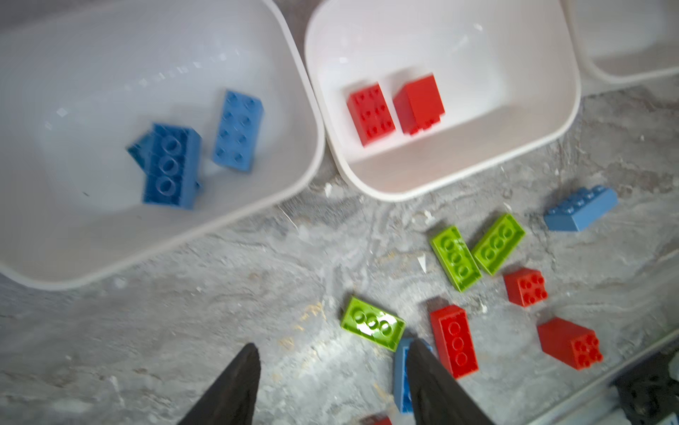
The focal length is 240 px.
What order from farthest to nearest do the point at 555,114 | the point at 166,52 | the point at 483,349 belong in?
1. the point at 483,349
2. the point at 555,114
3. the point at 166,52

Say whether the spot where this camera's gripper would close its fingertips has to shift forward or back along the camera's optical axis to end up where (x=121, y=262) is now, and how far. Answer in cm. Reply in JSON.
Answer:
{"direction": "forward", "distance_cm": 6.9}

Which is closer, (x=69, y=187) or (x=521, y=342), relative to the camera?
(x=69, y=187)

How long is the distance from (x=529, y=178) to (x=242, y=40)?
347 mm

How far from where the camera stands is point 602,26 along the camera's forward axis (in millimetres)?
300

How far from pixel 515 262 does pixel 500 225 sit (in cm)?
5.0

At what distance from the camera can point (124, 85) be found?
215mm

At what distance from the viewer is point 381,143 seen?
256 millimetres

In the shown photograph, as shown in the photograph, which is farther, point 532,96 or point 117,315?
point 532,96

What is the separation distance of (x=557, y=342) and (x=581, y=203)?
149 millimetres

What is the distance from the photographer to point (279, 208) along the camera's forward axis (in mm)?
244

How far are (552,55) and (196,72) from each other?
33.8 centimetres

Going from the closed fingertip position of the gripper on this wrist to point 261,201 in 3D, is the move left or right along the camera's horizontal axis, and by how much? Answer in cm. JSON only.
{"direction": "left", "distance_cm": 5.4}

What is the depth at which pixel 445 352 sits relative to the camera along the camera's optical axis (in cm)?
24.8

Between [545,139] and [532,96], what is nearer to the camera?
[545,139]

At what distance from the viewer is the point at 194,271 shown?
0.232 metres

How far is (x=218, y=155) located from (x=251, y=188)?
0.040 metres

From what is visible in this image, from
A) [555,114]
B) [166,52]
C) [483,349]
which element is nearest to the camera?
[166,52]

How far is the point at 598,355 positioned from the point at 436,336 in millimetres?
174

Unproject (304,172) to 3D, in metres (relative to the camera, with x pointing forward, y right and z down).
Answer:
(0.188, -0.023, -0.033)

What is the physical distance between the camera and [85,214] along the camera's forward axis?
21.6 cm

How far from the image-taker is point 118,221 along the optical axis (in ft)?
0.724

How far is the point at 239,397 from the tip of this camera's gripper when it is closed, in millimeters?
36

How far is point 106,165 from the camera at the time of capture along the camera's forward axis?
8.62 inches

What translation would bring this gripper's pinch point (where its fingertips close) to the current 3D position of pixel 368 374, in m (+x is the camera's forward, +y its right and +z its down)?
(0.162, 0.038, 0.108)

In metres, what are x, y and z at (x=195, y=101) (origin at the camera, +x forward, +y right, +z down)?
(0.229, -0.132, -0.105)

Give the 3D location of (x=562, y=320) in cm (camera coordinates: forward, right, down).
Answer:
(28.2, 27.4, 11.4)
